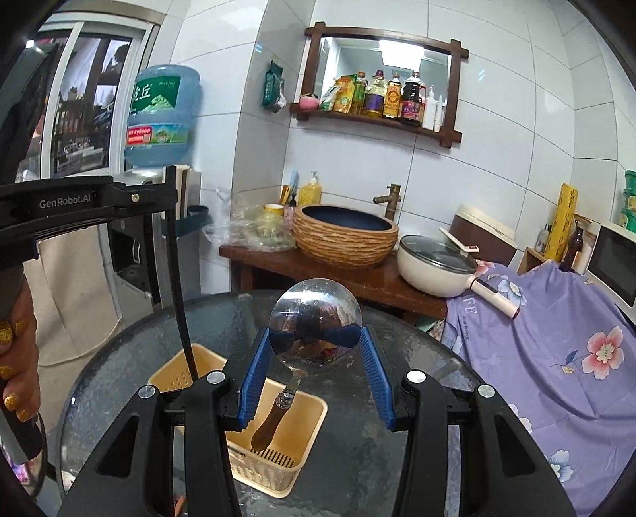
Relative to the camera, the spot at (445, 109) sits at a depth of 773 mm.
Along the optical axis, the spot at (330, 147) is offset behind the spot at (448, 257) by 336 mm.
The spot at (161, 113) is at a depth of 555 mm.
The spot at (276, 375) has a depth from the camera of 376 mm.
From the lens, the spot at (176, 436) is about 229 mm away.
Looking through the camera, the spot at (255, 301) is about 563 mm away.
